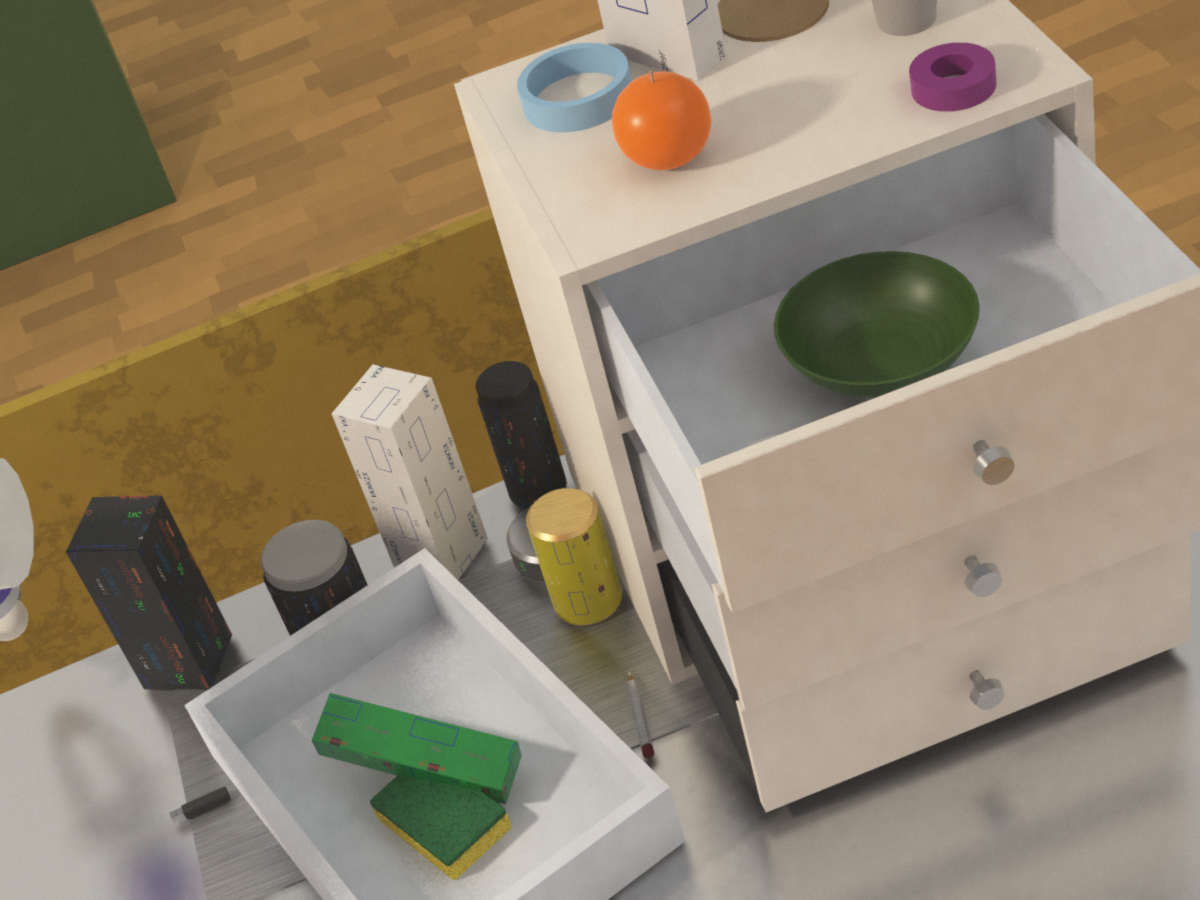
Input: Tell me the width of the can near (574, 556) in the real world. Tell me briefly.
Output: Close to 0.2 feet.
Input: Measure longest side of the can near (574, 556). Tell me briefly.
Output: Around 0.4 feet, longest side.
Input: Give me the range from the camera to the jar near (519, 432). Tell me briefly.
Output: The jar near (519, 432) sits about 6.0 feet away.
